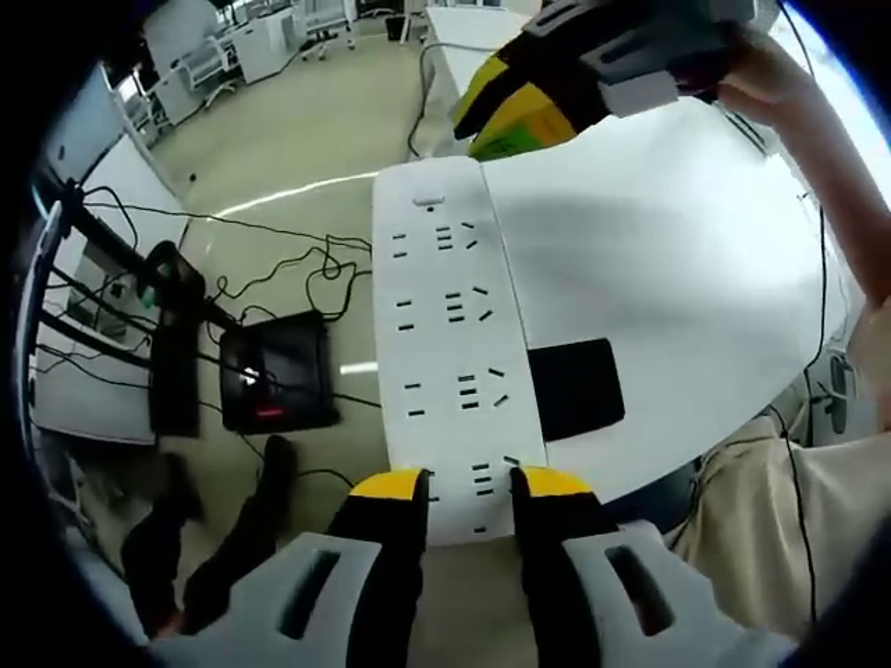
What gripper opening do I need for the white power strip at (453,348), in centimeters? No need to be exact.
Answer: 7 cm.
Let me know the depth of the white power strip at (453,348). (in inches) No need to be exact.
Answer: 5 in.
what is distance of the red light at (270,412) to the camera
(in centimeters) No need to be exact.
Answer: 74 cm.
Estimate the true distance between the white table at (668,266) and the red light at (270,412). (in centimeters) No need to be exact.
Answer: 99 cm.
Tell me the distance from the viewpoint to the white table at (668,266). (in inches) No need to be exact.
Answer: 7 in.
